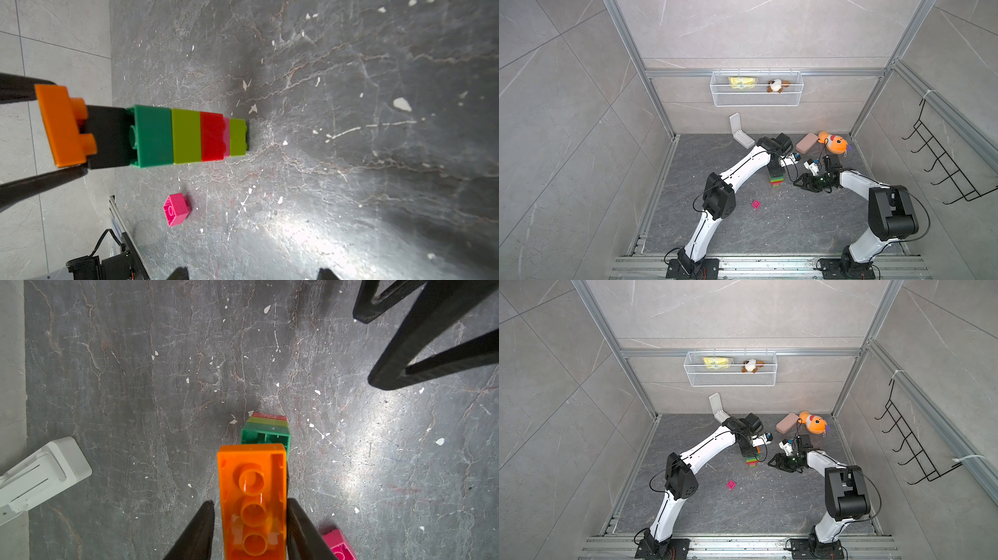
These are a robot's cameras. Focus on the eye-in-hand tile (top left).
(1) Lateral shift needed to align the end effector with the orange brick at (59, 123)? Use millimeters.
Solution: left: 88 millimeters
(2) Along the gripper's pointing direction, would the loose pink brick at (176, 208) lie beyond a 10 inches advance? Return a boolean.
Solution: false
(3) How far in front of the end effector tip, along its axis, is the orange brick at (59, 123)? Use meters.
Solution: 0.023 meters
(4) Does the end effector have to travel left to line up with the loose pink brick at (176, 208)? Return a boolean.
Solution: true
